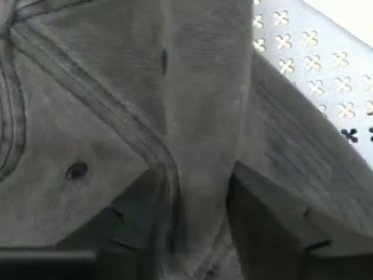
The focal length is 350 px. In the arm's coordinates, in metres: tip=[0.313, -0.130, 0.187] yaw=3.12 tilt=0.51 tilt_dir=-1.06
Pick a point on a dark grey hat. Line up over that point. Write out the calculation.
Dark grey hat: at (106, 81)
Going straight down, the gripper lands at: (195, 176)
Offset right in the picture: about -0.031 m
Offset up in the picture: about 0.031 m
Picture right, in the arm's axes = (cos(yaw), sin(yaw)) = (cos(3.12), sin(3.12)) = (-1.000, 0.022)
Picture up, in the arm's axes = (-sin(yaw), cos(yaw)) = (-0.022, -1.000)
Move = offset right * picture right + offset up * picture up = -0.031 * (-1.000, 0.022) + 0.031 * (-0.022, -1.000) = (0.030, -0.032) m
Goal = tip + move = (0.313, -0.130) + (0.030, -0.032) = (0.343, -0.162) m
Distance to move = sqrt(0.030^2 + (-0.032)^2) = 0.044 m
Lined up to begin with (within 0.02 m)? 0.044 >= 0.02, so no
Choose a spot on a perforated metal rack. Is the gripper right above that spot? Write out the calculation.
Perforated metal rack: at (332, 61)
Going straight down, the gripper lands at: (195, 176)
Offset right in the picture: about 0.052 m
Offset up in the picture: about 0.047 m
Picture right, in the arm's axes = (cos(yaw), sin(yaw)) = (cos(3.12), sin(3.12)) = (-1.000, 0.022)
Picture up, in the arm's axes = (-sin(yaw), cos(yaw)) = (-0.022, -1.000)
Move = offset right * picture right + offset up * picture up = 0.052 * (-1.000, 0.022) + 0.047 * (-0.022, -1.000) = (-0.053, -0.046) m
Goal = tip + move = (0.313, -0.130) + (-0.053, -0.046) = (0.260, -0.176) m
Distance to move = sqrt((-0.053)^2 + (-0.046)^2) = 0.070 m
Lined up (within 0.02 m)? 0.070 >= 0.02, so no
